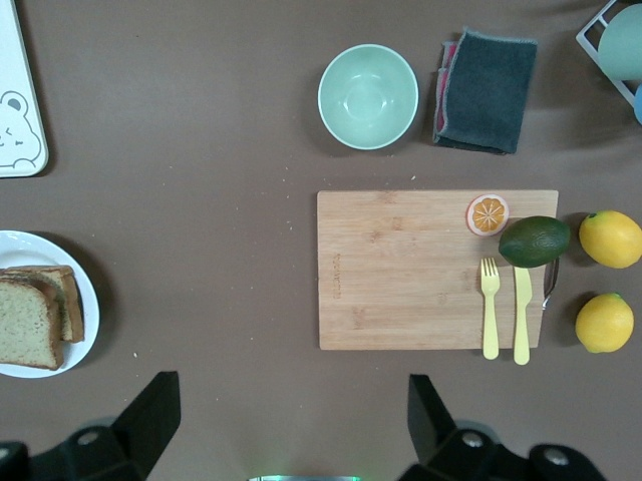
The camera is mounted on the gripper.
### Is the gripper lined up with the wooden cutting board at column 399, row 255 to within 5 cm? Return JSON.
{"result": false}

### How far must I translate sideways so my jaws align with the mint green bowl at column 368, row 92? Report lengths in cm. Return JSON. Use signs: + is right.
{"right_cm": 7.2}

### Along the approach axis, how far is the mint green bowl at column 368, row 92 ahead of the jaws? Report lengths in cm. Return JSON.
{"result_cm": 36.1}

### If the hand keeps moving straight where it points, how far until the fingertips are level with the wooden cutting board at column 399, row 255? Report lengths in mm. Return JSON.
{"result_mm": 386}

